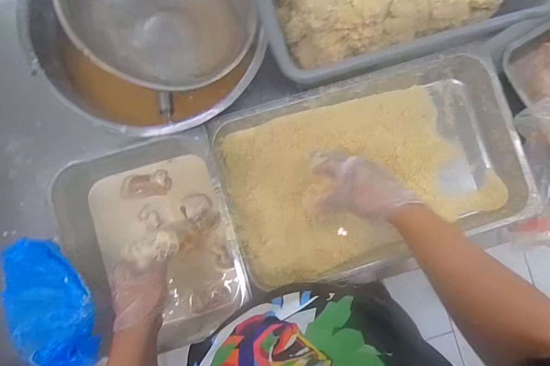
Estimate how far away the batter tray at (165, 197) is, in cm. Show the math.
Endpoints: (122, 149), (180, 348)
Actual size ≈ 34.2 cm
Apparent size = √((180 - 122)² + (348 - 149)²) = 207 px
Focal length ≈ 330 px
Distance from the camera = focal length · actual size / apparent size = 330 · 34.2 / 207 = 54.5 cm
